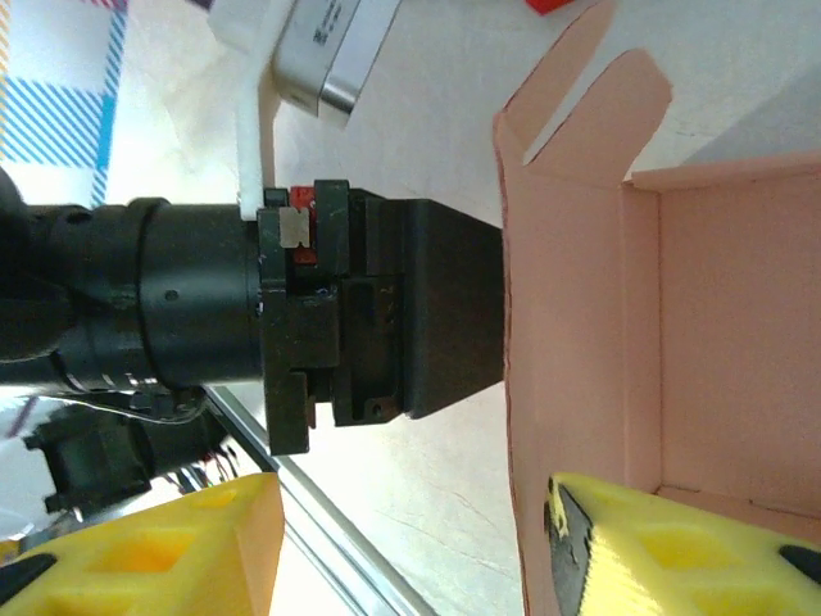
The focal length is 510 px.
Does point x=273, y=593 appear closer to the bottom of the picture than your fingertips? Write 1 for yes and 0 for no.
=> 1
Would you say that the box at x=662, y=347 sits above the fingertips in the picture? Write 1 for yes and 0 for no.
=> 1
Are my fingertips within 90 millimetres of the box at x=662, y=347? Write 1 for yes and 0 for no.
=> 0
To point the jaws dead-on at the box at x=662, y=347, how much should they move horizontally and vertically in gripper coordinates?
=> 120 millimetres to the right / 48 millimetres down
